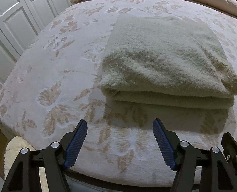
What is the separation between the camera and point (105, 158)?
0.528 feet

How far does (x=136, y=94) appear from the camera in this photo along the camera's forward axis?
0.177m

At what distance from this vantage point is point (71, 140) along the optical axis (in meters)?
0.079

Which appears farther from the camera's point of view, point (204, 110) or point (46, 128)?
point (46, 128)

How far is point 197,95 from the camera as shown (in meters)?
0.143

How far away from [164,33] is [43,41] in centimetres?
45.9

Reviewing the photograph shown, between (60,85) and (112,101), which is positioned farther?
(60,85)

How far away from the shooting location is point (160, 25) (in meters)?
0.192

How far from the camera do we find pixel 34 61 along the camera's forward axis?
31.0 cm

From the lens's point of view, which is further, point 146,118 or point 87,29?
point 87,29

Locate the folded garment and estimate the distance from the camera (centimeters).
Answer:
(165, 63), 14.5 centimeters

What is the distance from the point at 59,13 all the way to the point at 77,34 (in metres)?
1.304

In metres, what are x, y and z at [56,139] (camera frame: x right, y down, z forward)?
(-0.116, 0.081, 0.183)

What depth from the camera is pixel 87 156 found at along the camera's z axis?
165 millimetres

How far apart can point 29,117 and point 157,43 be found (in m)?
0.309

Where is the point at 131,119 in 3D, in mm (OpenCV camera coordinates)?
(21, 39, 182)

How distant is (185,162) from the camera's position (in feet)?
0.174

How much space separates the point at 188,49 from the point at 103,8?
1.626 feet
